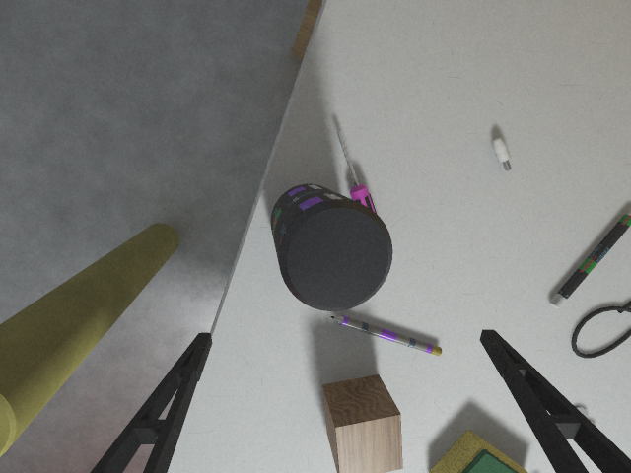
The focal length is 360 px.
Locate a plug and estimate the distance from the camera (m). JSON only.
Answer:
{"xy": [502, 153], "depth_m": 0.322}

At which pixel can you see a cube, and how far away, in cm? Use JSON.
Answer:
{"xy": [363, 426], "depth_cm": 30.3}

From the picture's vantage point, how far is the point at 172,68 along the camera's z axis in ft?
2.763

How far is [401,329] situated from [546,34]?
29.8 cm

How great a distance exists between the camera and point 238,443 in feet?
1.161

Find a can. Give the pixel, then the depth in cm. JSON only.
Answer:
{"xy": [329, 247], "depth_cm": 19.7}

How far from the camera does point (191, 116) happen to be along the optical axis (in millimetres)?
871

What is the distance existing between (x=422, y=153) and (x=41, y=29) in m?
0.919

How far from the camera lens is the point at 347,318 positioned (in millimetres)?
336

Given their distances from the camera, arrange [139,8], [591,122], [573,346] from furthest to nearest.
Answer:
1. [139,8]
2. [573,346]
3. [591,122]

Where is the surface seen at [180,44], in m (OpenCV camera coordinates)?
(-0.314, -0.447, 0.834)

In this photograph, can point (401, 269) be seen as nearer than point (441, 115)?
No

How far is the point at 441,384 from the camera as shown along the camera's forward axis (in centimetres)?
37.8

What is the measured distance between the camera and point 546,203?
0.352 meters

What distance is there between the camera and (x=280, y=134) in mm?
297

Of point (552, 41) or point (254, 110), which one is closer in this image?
point (552, 41)

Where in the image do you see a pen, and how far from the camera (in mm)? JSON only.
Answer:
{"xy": [387, 335], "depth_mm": 345}

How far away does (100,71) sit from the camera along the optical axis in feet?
2.689

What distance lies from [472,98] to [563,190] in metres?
0.135

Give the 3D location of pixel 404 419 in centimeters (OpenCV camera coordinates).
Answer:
(9.5, 19.4, 38.0)

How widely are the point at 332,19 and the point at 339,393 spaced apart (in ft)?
1.071
